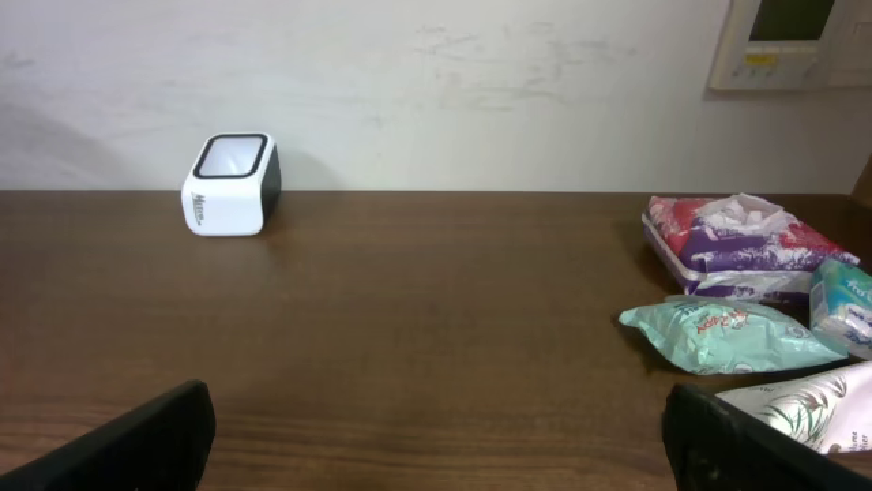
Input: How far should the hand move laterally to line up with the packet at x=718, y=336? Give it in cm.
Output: It comes to 20.2 cm right.
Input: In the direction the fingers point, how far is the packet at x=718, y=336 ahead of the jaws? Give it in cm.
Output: 18.6 cm more.
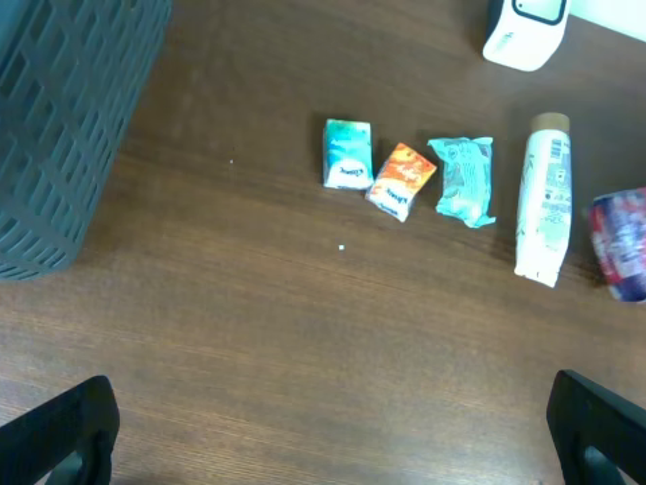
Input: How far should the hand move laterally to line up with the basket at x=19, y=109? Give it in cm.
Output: It comes to 16.9 cm left.
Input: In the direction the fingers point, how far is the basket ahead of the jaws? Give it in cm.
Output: 16.8 cm more.
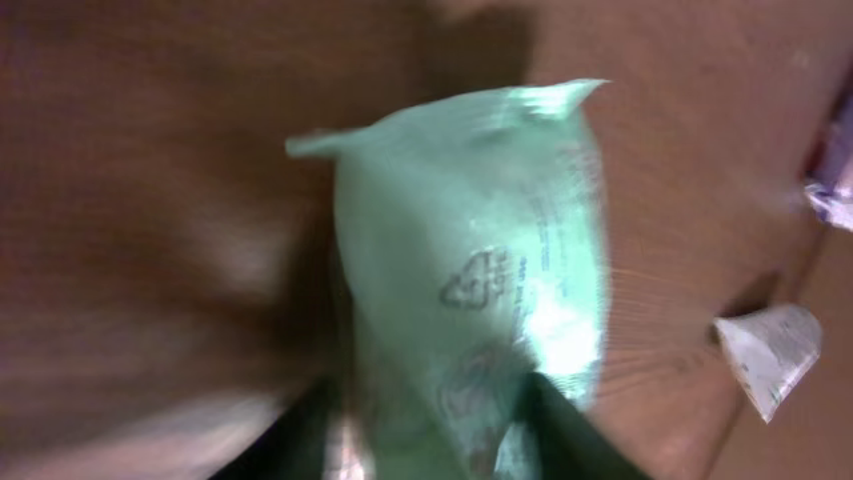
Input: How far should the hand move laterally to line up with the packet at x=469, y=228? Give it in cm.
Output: It comes to 0.9 cm right.
